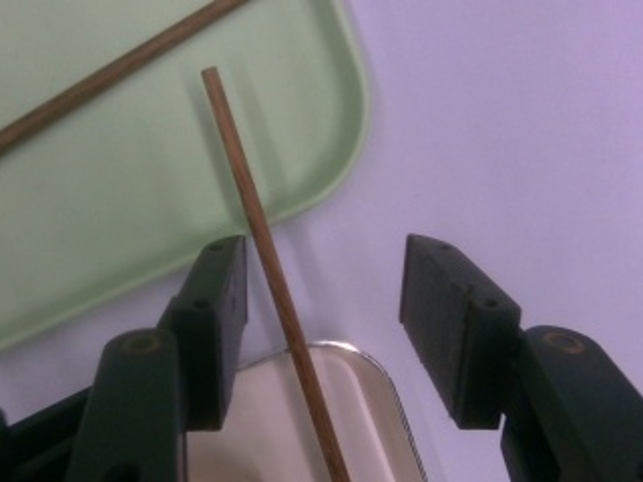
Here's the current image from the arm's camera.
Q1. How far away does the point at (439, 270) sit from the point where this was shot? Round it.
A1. About 3 inches

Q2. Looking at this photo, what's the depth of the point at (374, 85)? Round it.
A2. About 6 inches

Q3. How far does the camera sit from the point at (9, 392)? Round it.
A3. About 5 inches

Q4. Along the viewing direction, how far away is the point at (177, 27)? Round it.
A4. About 5 inches

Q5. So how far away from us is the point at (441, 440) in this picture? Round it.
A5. About 7 inches

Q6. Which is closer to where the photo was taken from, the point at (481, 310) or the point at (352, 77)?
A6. The point at (481, 310)

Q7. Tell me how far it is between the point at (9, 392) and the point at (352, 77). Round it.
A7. About 6 inches

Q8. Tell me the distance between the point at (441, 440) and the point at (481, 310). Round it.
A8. About 5 inches

